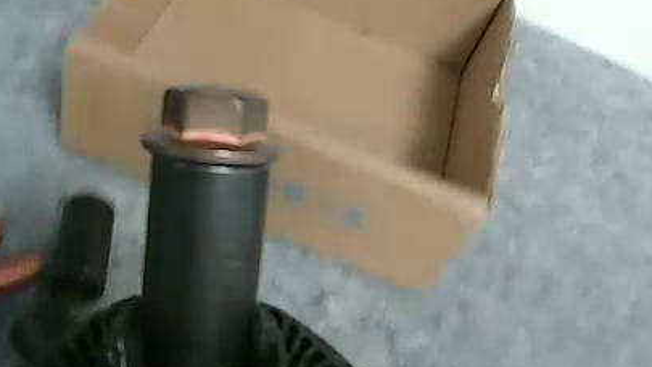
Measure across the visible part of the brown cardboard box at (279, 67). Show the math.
Physical size ≈ 15.1 cm
Edges: (104, 0), (497, 151)
Size in the image = √((497 - 104)² + (151 - 0)²) = 421 px
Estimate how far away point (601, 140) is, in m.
0.354
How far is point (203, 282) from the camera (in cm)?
10.8
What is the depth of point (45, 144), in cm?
27.8
